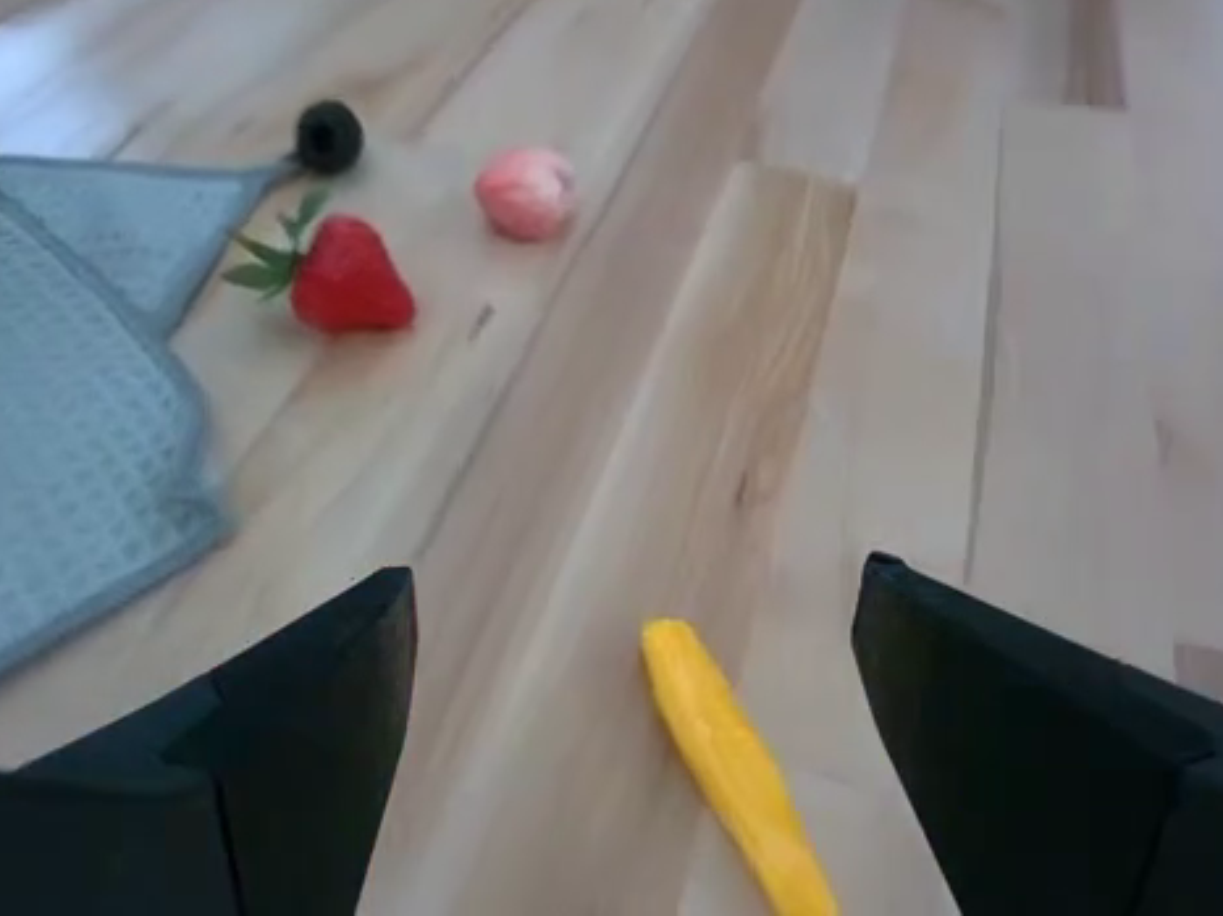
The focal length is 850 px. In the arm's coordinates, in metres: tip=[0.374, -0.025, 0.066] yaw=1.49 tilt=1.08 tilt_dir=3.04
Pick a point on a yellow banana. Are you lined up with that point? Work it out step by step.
Yellow banana: at (736, 767)
Going straight down, the gripper lands at: (591, 809)
Gap right in the picture ≈ 0.027 m
Gap up in the picture ≈ 0.004 m
Picture right, in the arm's axes = (cos(yaw), sin(yaw)) = (cos(1.49), sin(1.49)) = (0.081, 0.997)
Picture up, in the arm's axes = (-sin(yaw), cos(yaw)) = (-0.997, 0.081)
Move = gap right × picture right + gap up × picture up = 0.027 × (0.081, 0.997) + 0.004 × (-0.997, 0.081) = (-0.002, 0.027) m
Goal = tip + move = (0.374, -0.025) + (-0.002, 0.027) = (0.372, 0.002) m
Length of the move = √((-0.002)² + 0.027²) = 0.027 m
Lined up (within 0.02 m)? 0.027 ≥ 0.02, so no
